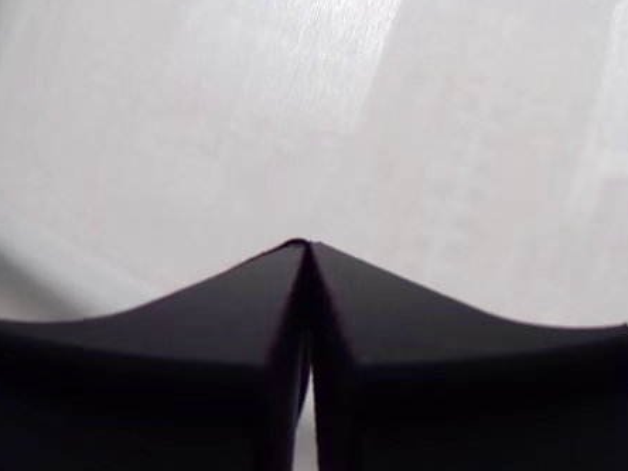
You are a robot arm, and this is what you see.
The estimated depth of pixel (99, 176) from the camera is 0.525 m.
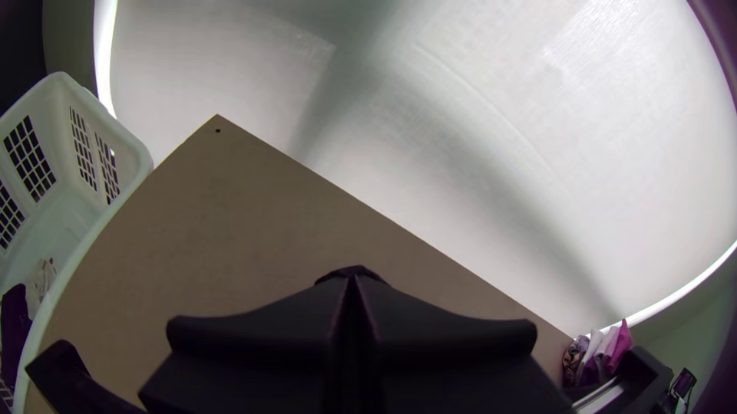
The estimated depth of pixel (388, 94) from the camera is 0.328 m.
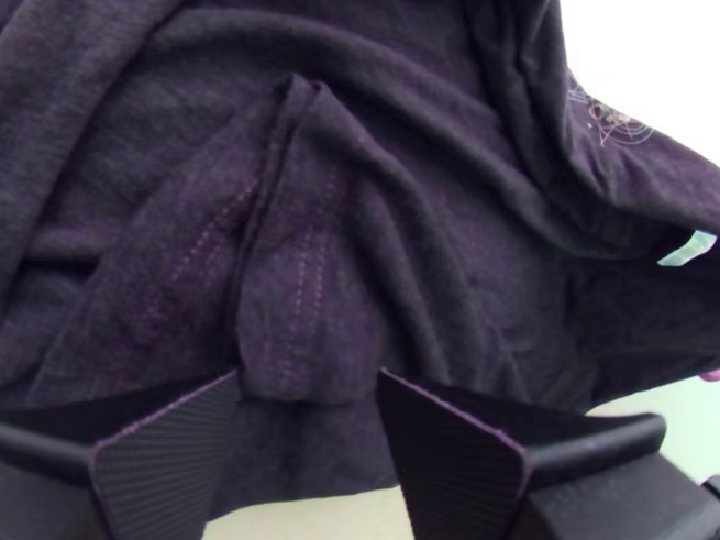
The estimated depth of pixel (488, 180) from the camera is 0.180 m.
